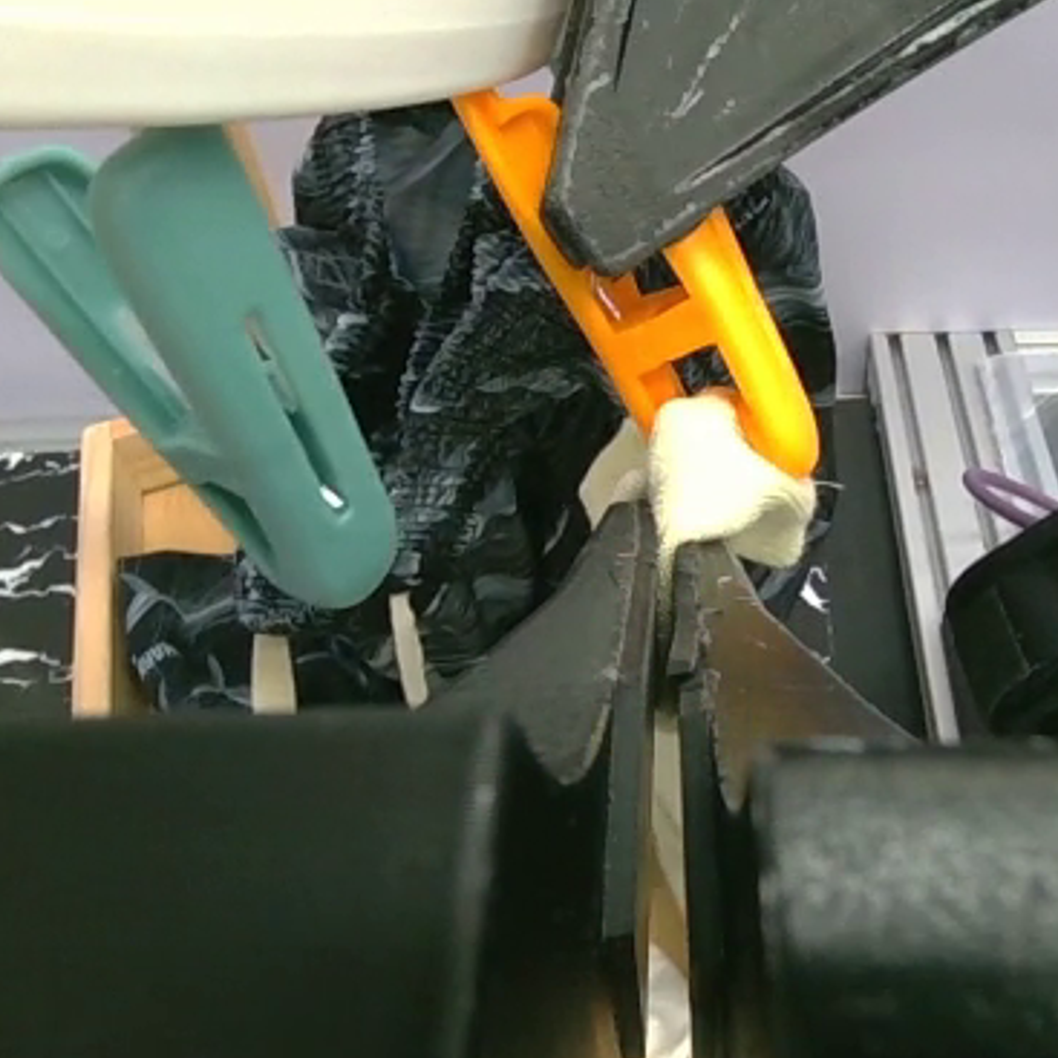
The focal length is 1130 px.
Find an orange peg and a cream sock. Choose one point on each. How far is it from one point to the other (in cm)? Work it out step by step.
Orange peg: at (661, 307), depth ~ 14.3 cm
Cream sock: at (727, 485), depth ~ 13.7 cm
Offset across the image ~ 2.4 cm
Depth offset = 14.3 - 13.7 = 0.6 cm
Straight-line distance = sqrt(offset across the image**2 + depth offset**2) = sqrt(2.4**2 + 0.6**2) = 2.5 cm
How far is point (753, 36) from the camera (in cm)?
13.2
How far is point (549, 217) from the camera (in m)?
0.131
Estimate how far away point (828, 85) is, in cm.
13.6
